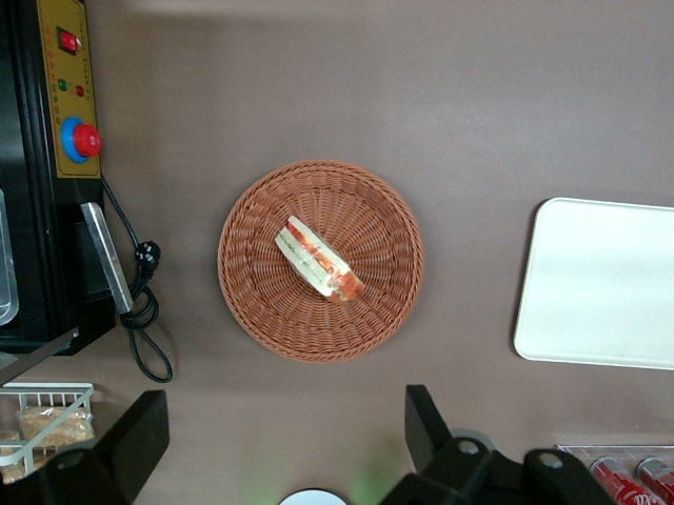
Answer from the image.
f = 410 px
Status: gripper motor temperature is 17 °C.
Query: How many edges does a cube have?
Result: Twelve edges
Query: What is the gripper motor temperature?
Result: The gripper motor temperature is 17 °C.
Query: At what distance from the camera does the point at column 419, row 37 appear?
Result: 58.2 centimetres
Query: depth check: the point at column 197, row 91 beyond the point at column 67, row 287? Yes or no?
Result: yes
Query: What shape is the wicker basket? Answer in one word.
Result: Round
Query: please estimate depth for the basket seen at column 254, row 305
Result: 61.3 centimetres
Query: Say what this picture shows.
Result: It shows a tabletop seen from above, with a wrapped food item in a wicker basket between a black machine and a pale tray.
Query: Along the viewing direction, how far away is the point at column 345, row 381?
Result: 67.7 centimetres
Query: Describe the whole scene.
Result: A round woven wicker basket sits on a plain grey-brown surface with a wrapped food item in it. A black machine with a yellow control panel and a coiled black cable is on the left, and a pale rectangular tray is on the right. Along the bottom are dark gripper parts, a white wire basket holding packaged items, and some red cans.
